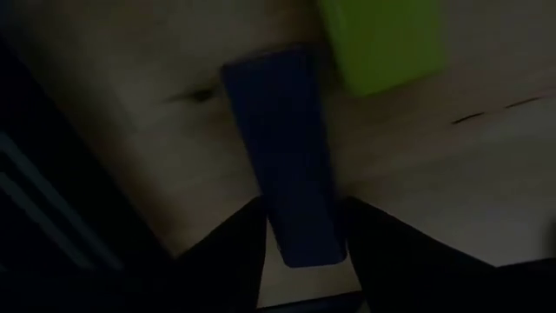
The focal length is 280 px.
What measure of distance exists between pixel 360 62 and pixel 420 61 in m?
0.013

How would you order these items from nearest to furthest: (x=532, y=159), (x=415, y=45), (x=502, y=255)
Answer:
(x=415, y=45)
(x=532, y=159)
(x=502, y=255)

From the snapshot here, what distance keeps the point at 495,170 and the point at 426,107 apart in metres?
0.034

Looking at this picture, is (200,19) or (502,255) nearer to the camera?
(200,19)

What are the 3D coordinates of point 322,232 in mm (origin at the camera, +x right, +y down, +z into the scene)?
(15, 25, 96)

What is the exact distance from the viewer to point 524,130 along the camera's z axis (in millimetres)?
84

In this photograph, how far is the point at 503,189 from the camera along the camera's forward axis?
95mm

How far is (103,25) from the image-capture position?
0.085 meters

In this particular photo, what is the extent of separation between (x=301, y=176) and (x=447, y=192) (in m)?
0.053

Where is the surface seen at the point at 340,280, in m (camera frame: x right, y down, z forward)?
(0.026, 0.052, 0.121)

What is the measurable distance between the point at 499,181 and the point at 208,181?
0.335 feet

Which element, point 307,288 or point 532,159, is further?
point 307,288

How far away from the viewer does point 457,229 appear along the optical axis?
105 millimetres

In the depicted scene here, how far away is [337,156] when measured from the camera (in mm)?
96

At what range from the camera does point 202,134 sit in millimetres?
99

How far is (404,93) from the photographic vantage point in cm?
8.3

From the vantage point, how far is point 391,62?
64 mm

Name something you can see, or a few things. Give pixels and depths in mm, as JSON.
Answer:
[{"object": "yellow-green block", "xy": [381, 39], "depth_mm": 63}, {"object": "dark purple block", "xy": [282, 130], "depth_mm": 81}]
